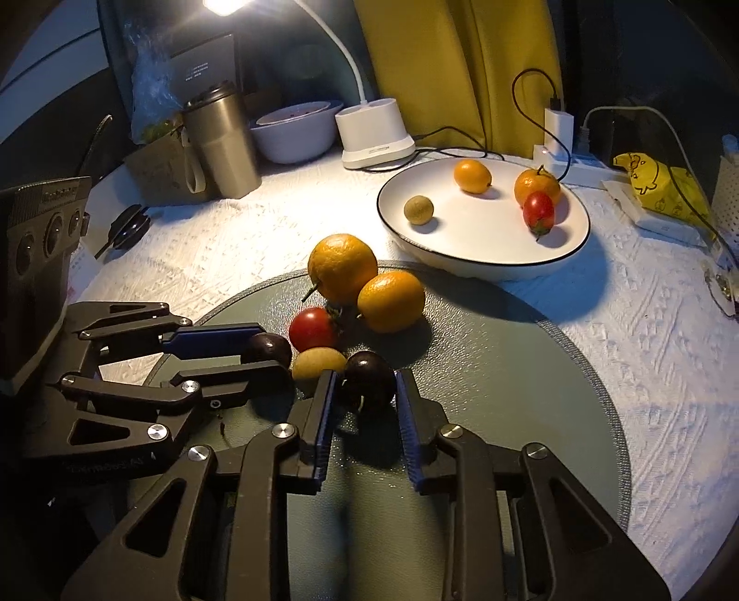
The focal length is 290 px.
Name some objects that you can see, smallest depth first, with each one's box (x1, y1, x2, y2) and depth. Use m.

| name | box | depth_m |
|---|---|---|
| round green placemat | [146, 262, 631, 601] | 0.134 |
| red cherry tomato | [289, 307, 338, 352] | 0.146 |
| red cherry tomato | [522, 191, 555, 240] | 0.177 |
| white plate | [377, 158, 590, 282] | 0.204 |
| white power strip | [533, 145, 630, 189] | 0.234 |
| stainless steel tumbler | [183, 82, 261, 199] | 0.266 |
| white bowl | [251, 102, 343, 164] | 0.341 |
| white desk lamp | [203, 0, 415, 169] | 0.346 |
| white plate | [256, 101, 331, 126] | 0.402 |

